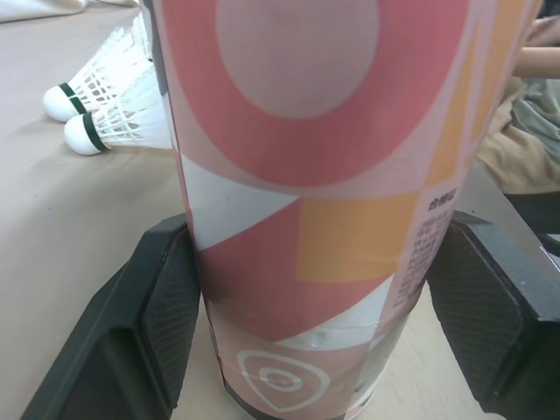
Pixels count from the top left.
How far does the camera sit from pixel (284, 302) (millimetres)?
65 millimetres.

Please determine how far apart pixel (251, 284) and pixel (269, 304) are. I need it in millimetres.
5 millimetres.

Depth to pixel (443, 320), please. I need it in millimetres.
83 millimetres.

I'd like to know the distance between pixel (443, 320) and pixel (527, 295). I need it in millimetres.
30 millimetres.

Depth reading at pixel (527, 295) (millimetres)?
56 millimetres.

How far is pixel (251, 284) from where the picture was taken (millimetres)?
66 millimetres.

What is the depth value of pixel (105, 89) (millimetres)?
254 millimetres.

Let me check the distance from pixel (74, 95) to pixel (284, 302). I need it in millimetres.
253 millimetres.

